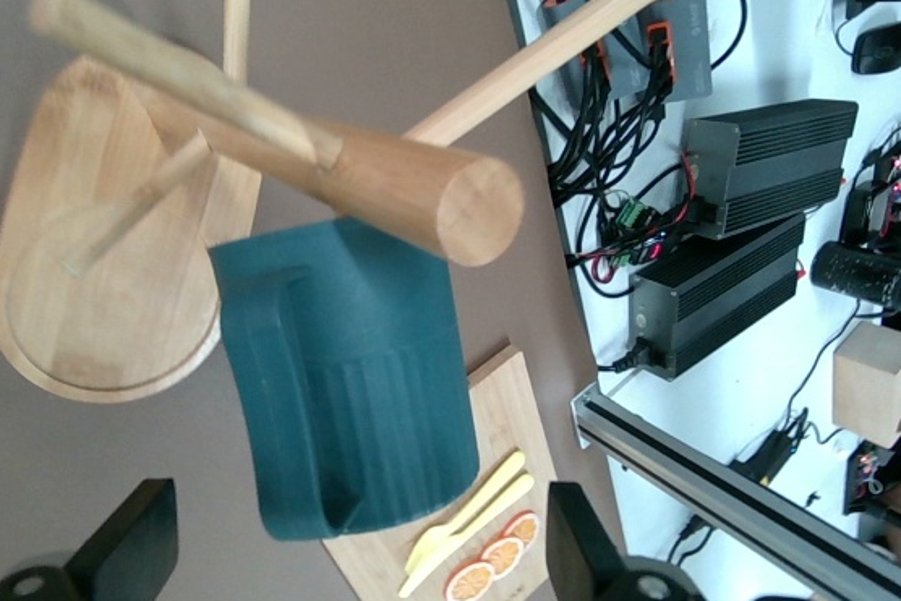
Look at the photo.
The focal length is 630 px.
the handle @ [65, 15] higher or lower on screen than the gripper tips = higher
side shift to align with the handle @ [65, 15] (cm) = 5 left
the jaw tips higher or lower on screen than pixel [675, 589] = higher
